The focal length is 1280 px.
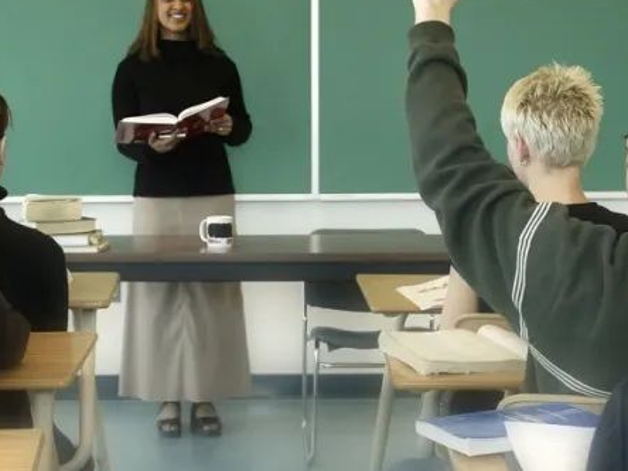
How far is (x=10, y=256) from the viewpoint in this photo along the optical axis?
9.58 ft

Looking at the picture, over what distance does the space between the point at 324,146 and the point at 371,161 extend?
7.6 inches

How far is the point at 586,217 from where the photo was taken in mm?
2543

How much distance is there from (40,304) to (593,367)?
61.6 inches

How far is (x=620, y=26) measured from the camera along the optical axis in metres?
4.97

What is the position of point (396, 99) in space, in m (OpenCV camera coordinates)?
(0.32, -0.52, 5.02)

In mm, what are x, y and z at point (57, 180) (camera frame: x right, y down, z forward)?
(-1001, -212, 5049)

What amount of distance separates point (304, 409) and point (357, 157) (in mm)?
1021

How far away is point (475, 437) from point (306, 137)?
10.9 ft

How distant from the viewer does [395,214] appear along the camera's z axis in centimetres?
516

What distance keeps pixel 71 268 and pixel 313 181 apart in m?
1.44

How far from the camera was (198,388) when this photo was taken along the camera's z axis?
469cm

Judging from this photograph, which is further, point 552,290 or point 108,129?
point 108,129

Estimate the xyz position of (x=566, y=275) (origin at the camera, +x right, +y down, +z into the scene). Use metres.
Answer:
(0.35, 0.06, 1.77)

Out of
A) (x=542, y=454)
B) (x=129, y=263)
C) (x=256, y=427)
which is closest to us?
(x=542, y=454)

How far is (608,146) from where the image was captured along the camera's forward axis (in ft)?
16.7

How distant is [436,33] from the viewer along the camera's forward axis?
1842mm

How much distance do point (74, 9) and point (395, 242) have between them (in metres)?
1.61

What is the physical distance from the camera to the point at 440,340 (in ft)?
9.10

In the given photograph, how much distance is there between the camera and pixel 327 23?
4.96m

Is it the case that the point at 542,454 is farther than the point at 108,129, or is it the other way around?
the point at 108,129

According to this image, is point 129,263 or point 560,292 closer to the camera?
point 560,292

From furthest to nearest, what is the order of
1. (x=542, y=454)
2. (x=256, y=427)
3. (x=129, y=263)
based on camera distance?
(x=256, y=427)
(x=129, y=263)
(x=542, y=454)
